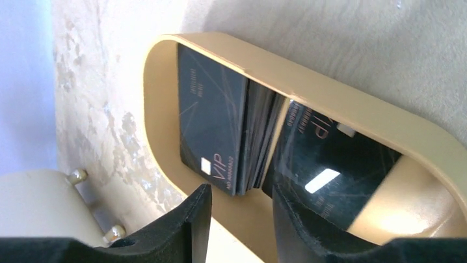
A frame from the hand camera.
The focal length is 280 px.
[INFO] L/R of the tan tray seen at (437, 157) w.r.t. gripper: Right.
